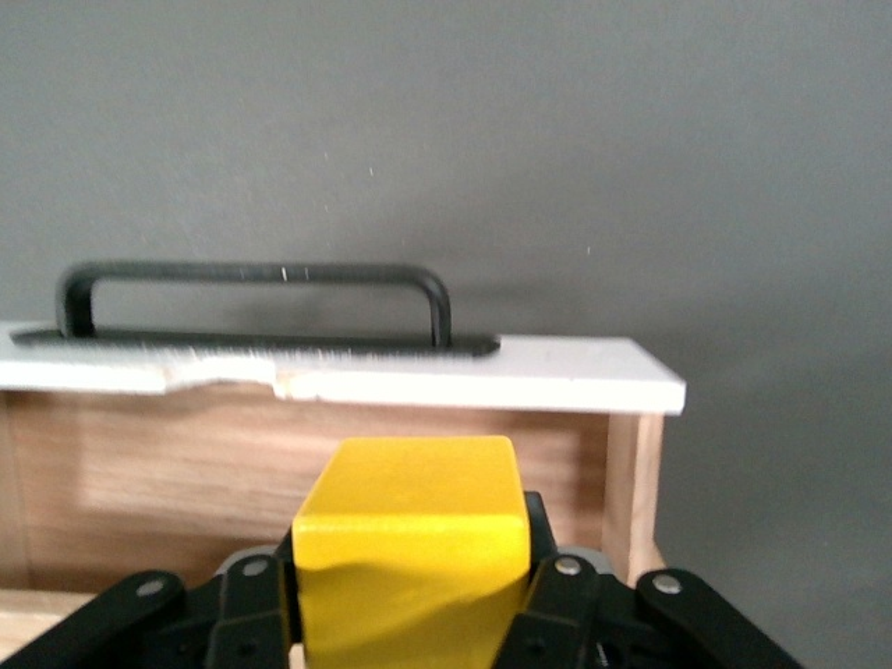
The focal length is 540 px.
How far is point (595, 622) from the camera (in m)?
0.099
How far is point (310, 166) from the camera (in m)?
0.354
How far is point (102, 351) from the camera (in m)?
0.215
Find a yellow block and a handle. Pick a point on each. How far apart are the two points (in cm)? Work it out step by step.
Yellow block: pixel (410, 530), depth ~ 10.9 cm
Handle: pixel (75, 286), depth ~ 21.8 cm
Difference in the image plane ~ 15.6 cm
Depth difference = 21.8 - 10.9 = 10.9 cm
Straight-line distance = sqrt(difference in the image plane**2 + depth difference**2) = sqrt(15.6**2 + 10.9**2) = 19.0 cm
